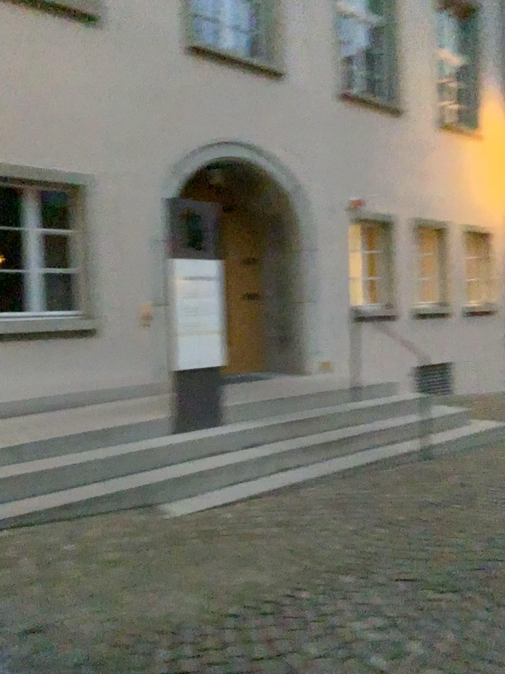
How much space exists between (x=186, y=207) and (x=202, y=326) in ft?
3.43

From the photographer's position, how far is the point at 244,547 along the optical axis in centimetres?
332

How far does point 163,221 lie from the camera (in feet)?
16.0

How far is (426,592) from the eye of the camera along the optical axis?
286cm

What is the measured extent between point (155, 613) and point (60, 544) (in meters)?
0.91

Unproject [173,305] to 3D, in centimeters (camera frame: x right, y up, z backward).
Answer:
(-66, 21, -478)

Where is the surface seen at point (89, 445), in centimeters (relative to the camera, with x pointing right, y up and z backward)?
(-125, -89, -433)

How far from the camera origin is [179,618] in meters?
2.51

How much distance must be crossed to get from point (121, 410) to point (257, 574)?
210 cm

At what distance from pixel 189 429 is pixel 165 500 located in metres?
0.98

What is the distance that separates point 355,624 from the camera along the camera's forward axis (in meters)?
2.54

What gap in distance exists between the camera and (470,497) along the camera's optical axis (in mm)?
4375

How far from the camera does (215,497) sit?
13.5 ft

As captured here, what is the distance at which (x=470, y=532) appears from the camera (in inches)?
146

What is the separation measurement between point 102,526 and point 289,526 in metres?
1.19

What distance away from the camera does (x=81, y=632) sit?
7.75 ft

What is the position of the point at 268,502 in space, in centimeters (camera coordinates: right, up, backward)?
(12, -126, -411)

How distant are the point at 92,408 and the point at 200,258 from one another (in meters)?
1.57
